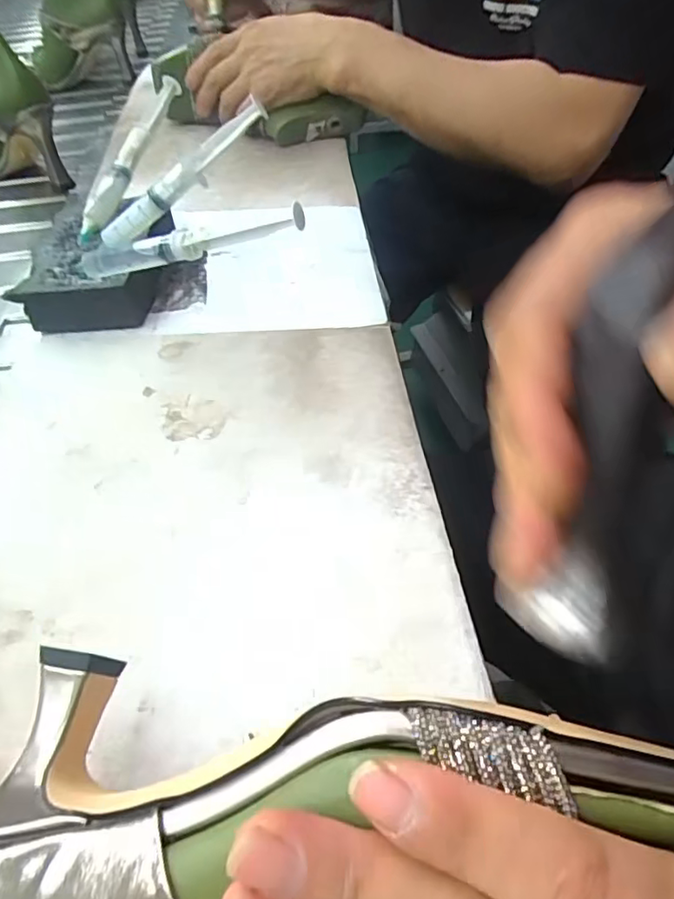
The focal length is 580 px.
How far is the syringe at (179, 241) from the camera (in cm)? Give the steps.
Endpoints: (80, 269), (306, 217)
Real size ≈ 14.4 cm
Size in the image = √((306 − 80)² + (269 − 217)²) = 232 px
Distance from the camera = focal length × real size ÷ size in the image = 580 × 14.4 ÷ 232 = 36.0 cm
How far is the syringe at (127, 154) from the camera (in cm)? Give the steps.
Endpoints: (170, 77), (81, 244)
Real size ≈ 14.2 cm
Size in the image = √((170 − 81)² + (244 − 77)²) = 189 px
Distance from the camera = focal length × real size ÷ size in the image = 580 × 14.2 ÷ 189 = 43.6 cm
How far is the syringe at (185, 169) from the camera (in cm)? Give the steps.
Endpoints: (106, 248), (263, 107)
Real size ≈ 13.7 cm
Size in the image = √((263 − 106)² + (248 − 107)²) = 211 px
Distance from the camera = focal length × real size ÷ size in the image = 580 × 13.7 ÷ 211 = 37.7 cm
